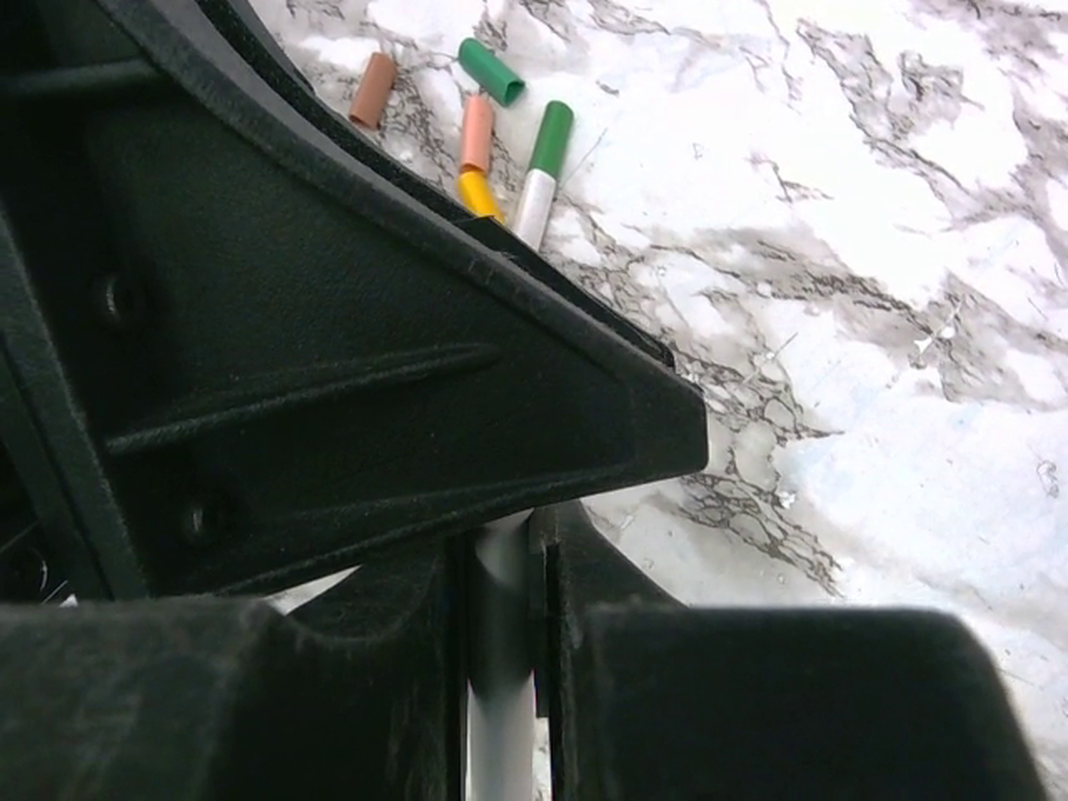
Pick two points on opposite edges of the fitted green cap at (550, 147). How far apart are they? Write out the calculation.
Real size ≈ 2.9 cm
Edges: (544, 171), (563, 103)
Size in the image = √((563 - 544)² + (171 - 103)²) = 71 px
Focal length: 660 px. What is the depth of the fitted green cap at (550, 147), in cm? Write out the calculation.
Distance = focal length × real size / size in the image = 660 × 2.9 / 71 = 27.0 cm
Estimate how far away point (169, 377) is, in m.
0.085
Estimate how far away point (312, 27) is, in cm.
29.9
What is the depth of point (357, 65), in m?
0.293
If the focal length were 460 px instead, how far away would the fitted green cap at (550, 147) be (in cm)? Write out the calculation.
Distance = focal length × real size / size in the image = 460 × 2.9 / 71 = 18.8 cm
